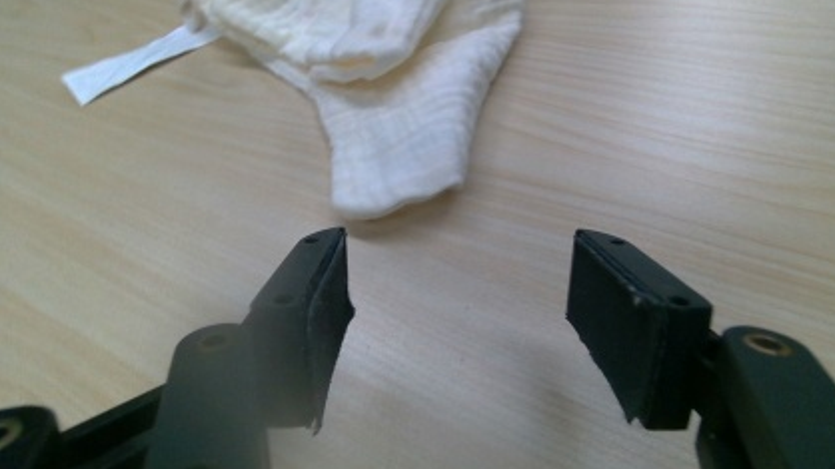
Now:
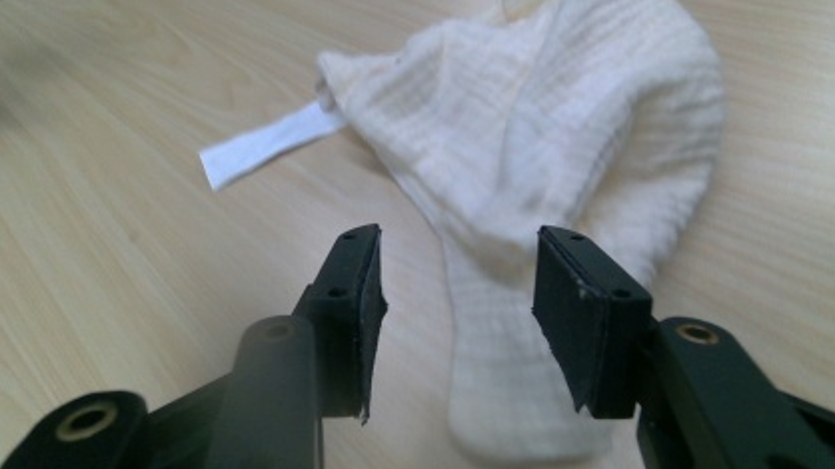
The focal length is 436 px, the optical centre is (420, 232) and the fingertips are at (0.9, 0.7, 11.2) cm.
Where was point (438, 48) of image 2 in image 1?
out of view
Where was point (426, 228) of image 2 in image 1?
[298, 96]
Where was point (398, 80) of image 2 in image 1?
out of view
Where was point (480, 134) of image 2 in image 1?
[335, 14]
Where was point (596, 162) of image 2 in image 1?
out of view
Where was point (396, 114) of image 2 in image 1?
[259, 9]
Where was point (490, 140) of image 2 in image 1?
[344, 17]
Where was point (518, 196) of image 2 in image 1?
[366, 24]
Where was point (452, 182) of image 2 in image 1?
[314, 45]
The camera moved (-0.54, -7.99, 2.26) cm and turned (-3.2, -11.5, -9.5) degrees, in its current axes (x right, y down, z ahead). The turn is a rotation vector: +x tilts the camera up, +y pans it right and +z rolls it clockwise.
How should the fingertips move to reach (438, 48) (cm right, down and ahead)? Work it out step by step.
Match in image 1: out of view, so can't triangulate
Depth ≈ 21.1 cm
Right of the camera = (x - centre x) × depth / focal length = (438 - 420) × 21.1 / 436 = 0.9 cm
Down from the camera = (y - centre y) × depth / focal length = (48 - 232) × 21.1 / 436 = -8.9 cm
Offset = (right, down, depth) - fingertips = (0.9, -8.9, 21.1) - (0.9, 0.7, 11.2) = (0.0, -9.6, 9.9) cm
Between the fingers? no
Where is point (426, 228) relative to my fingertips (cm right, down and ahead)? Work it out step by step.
Match in image 1: (298, 96)
Lens distortion: small
With the camera's turn undone = (298, 96) rotated by (3.2, 11.5, 9.5) degrees = (412, 62)
Shift in y = 62 - 228 = -166 px
Pixels from centre = 62 - 232 = -170 px
Depth = (focal length × move down - pixels from centre × move ahead) / shift = (436 × (-7.99) - (-170) × 2.26) / (-166) = (-3483.64 - (-384.2)) / (-166) = -3099.44 / (-166) = 18.7 cm
Right of the camera = (x - centre x) × depth / focal length = (426 - 420) × 18.7 / 436 = 0.3 cm
Down from the camera = (y - centre y) × depth / focal length = (228 - 232) × 18.7 / 436 = -0.2 cm
Offset = (right, down, depth) - fingertips = (0.3, -0.2, 18.7) - (0.9, 0.7, 11.2) = (-0.6, -0.9, 7.5) cm
Between the fingers? no
